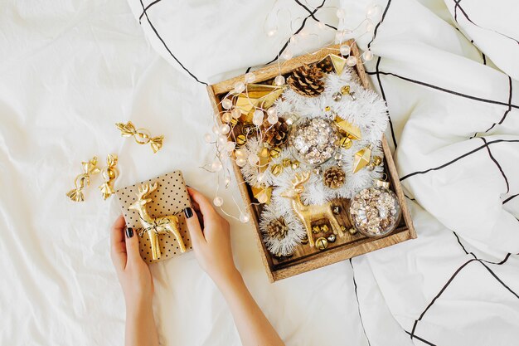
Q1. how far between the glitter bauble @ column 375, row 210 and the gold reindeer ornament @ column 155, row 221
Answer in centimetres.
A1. approximately 39.5 cm

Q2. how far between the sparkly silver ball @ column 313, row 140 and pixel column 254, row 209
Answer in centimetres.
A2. approximately 17.3 cm

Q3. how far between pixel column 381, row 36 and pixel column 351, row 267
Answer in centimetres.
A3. approximately 42.9 cm

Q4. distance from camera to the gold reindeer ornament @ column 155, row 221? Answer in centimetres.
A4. approximately 118.5 cm

